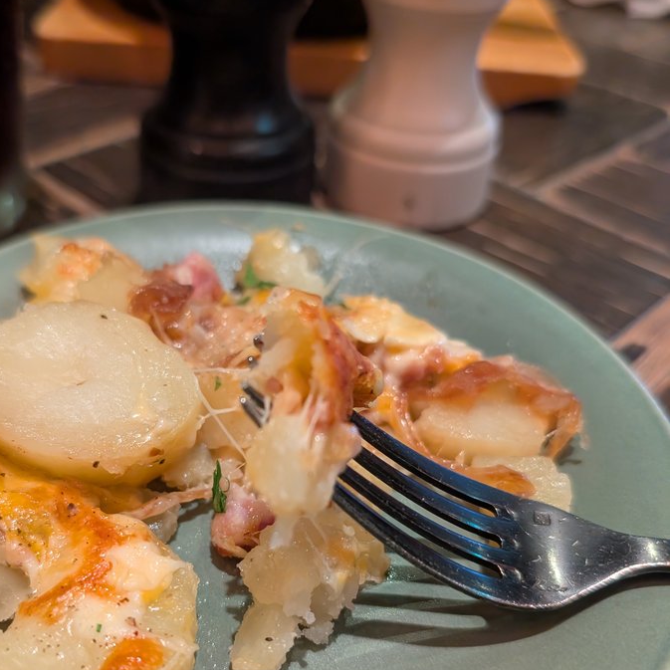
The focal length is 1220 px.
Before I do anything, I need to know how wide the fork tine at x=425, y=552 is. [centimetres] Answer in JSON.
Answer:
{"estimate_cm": 0.5}
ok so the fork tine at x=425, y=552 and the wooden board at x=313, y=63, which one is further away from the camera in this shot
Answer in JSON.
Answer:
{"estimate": "wooden board"}
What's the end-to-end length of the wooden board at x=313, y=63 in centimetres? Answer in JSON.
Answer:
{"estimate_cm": 24.4}
